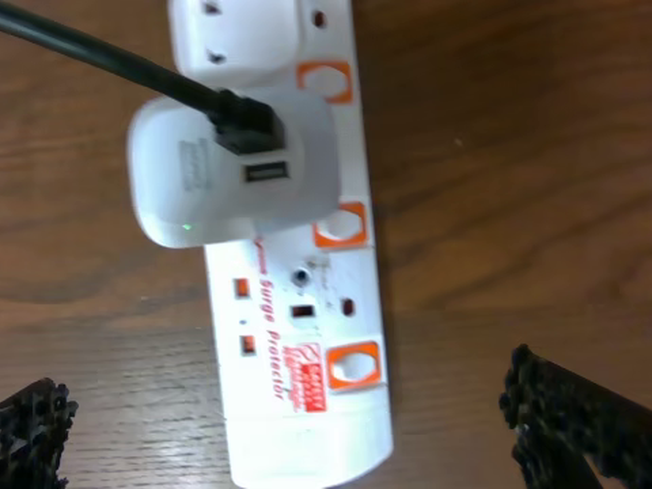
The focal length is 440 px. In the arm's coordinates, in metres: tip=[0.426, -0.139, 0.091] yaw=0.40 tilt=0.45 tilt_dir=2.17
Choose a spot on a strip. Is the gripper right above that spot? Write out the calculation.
Strip: at (299, 409)
Where the gripper would land: (286, 337)
Gap right in the picture ≈ 0.005 m
Gap up in the picture ≈ -0.027 m
Picture right, in the arm's axes = (cos(yaw), sin(yaw)) = (cos(0.40), sin(0.40)) = (0.921, 0.389)
Picture up, in the arm's axes = (-sin(yaw), cos(yaw)) = (-0.389, 0.921)
Move = gap right × picture right + gap up × picture up = 0.005 × (0.921, 0.389) + (-0.027) × (-0.389, 0.921) = (0.015, -0.023) m
New position = tip + move = (0.426, -0.139) + (0.015, -0.023) = (0.441, -0.162) m
Distance to move = √(0.015² + (-0.023)²) = 0.027 m
Lined up (within 0.02 m)? 0.027 ≥ 0.02, so no
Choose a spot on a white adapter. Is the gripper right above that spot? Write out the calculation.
White adapter: at (232, 169)
Where the gripper would land: (286, 337)
Gap right in the picture ≈ -0.015 m
Gap up in the picture ≈ 0.057 m
Picture right, in the arm's axes = (cos(yaw), sin(yaw)) = (cos(0.40), sin(0.40)) = (0.921, 0.389)
Picture up, in the arm's axes = (-sin(yaw), cos(yaw)) = (-0.389, 0.921)
Move = gap right × picture right + gap up × picture up = -0.015 × (0.921, 0.389) + 0.057 × (-0.389, 0.921) = (-0.036, 0.047) m
New position = tip + move = (0.426, -0.139) + (-0.036, 0.047) = (0.390, -0.092) m
Distance to move = √((-0.036)² + 0.047²) = 0.059 m
Lined up (within 0.02 m)? 0.059 ≥ 0.02, so no
